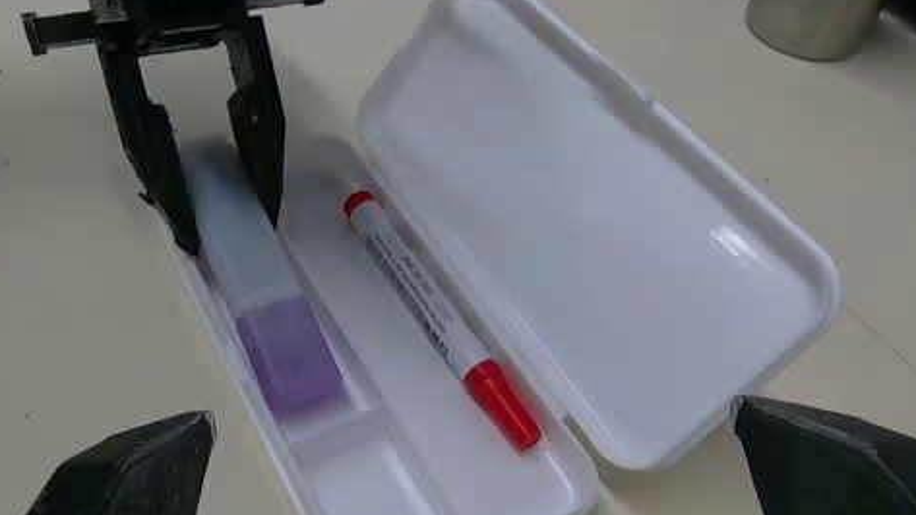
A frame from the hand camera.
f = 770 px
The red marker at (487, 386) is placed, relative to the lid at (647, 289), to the left in this shot.
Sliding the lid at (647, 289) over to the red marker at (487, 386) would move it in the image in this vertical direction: down.
